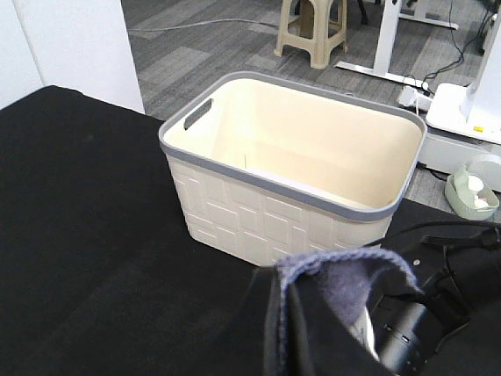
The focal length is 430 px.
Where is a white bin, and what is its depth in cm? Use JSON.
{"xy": [285, 167], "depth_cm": 84.4}
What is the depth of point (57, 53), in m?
1.19
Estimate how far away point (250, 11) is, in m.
3.48
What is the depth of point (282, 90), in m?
0.77
